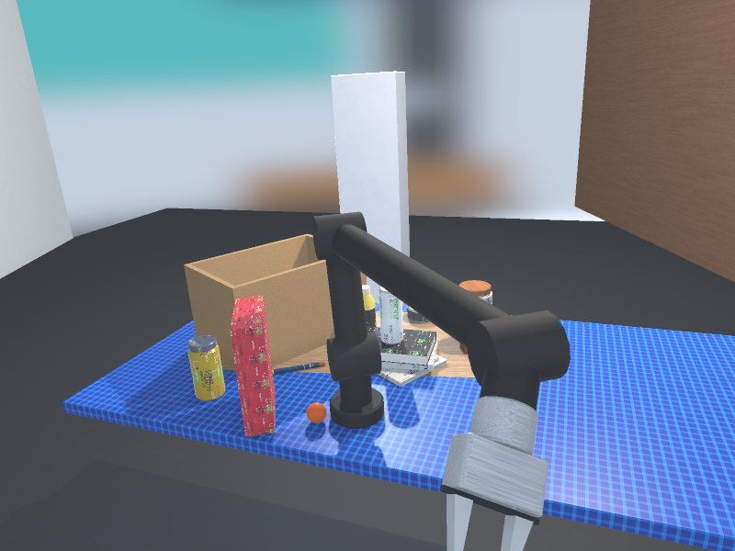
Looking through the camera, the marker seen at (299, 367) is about 1.241 m away.
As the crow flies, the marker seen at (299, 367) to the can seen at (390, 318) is 0.245 m.
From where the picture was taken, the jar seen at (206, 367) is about 1.110 m away.
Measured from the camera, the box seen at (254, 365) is 0.969 m away.
